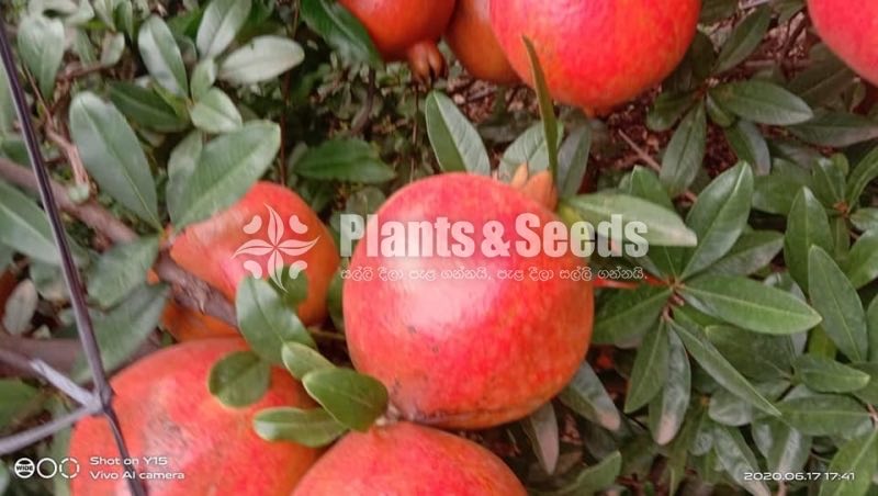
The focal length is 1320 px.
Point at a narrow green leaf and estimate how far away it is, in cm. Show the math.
Pixel: (837, 304)
Endpoints: (812, 247), (862, 360)
Span in the image = √((862 - 812)² + (360 - 247)²) = 124 px
Actual span ≈ 4.7 cm
Depth = focal length · actual span / span in the image = 1320 · 4.7 / 124 = 50.0 cm
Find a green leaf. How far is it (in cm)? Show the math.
Pixel: (750, 304)
Endpoints: (683, 288), (819, 323)
Span in the image = √((819 - 683)² + (323 - 288)²) = 140 px
Actual span ≈ 5.3 cm
Depth = focal length · actual span / span in the image = 1320 · 5.3 / 140 = 50.0 cm
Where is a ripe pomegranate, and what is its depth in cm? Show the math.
Pixel: (469, 314)
Endpoints: (398, 191), (526, 415)
Span in the image = √((526 - 398)² + (415 - 191)²) = 258 px
Actual span ≈ 8.5 cm
Depth = focal length · actual span / span in the image = 1320 · 8.5 / 258 = 43.5 cm
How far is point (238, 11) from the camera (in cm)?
54.6
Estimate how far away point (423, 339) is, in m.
0.431
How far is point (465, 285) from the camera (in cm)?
42.9
